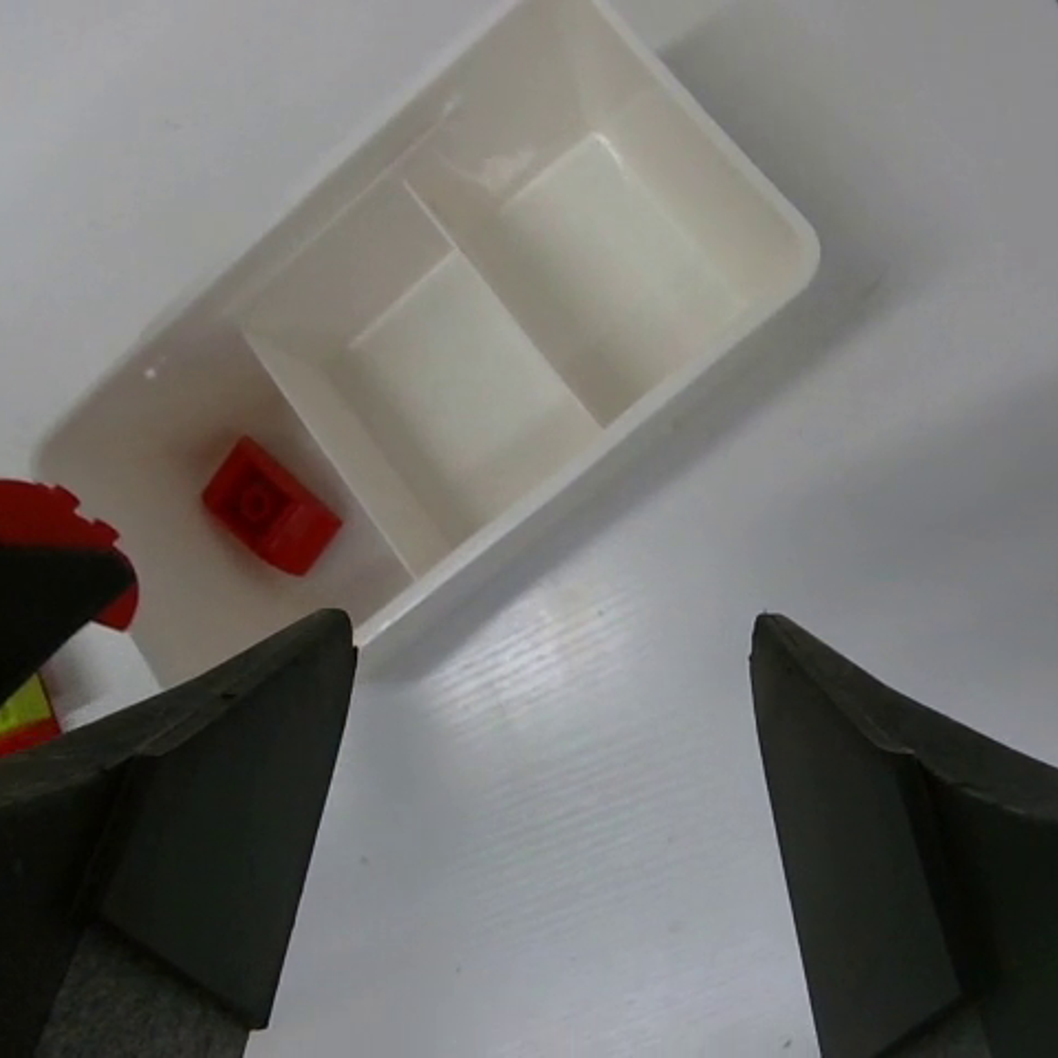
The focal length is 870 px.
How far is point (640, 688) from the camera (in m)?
0.362
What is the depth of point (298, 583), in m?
0.395
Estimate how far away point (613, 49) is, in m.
0.291
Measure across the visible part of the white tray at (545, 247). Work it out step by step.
Physical size ≈ 26.6 cm
Opposite edges: (135, 625), (699, 108)
Size in pixels = √((699 − 135)² + (625 − 108)²) = 765 px
